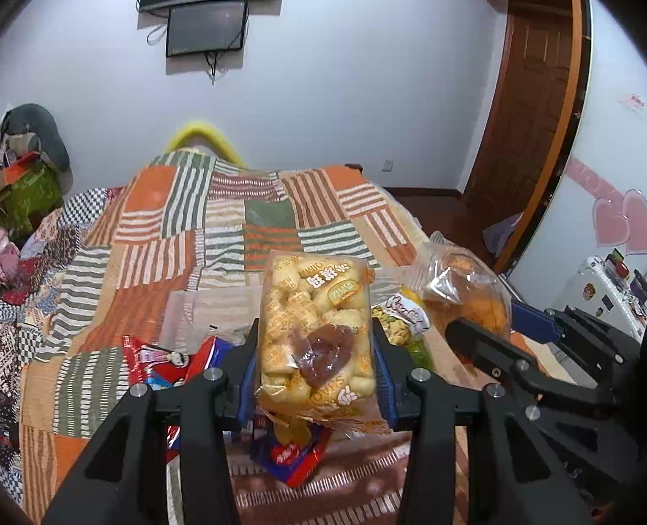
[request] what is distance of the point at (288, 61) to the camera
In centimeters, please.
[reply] 106.8cm
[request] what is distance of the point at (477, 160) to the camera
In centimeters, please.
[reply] 179.3cm
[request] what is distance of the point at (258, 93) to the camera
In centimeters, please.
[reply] 115.2cm
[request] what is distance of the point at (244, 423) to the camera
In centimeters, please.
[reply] 6.6cm
